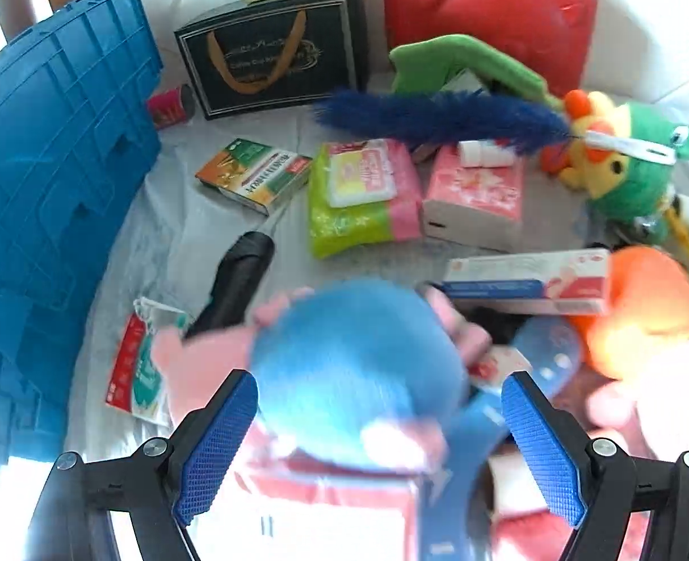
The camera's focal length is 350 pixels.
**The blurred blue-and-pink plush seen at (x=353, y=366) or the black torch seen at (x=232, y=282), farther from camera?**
The black torch.

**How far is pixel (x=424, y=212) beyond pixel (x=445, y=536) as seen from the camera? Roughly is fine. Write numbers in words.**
Three inches.

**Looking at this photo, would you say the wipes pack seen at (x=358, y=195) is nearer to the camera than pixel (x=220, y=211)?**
Yes.

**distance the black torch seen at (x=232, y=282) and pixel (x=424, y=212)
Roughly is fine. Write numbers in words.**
Six inches.

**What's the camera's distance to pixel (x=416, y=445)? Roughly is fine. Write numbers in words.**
Five inches.

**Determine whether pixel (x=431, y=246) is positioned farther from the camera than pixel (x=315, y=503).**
Yes.

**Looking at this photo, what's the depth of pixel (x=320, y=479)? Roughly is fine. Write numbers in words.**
Six inches.

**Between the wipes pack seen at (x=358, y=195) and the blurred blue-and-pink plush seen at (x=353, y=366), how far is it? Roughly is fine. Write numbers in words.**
Seven inches.

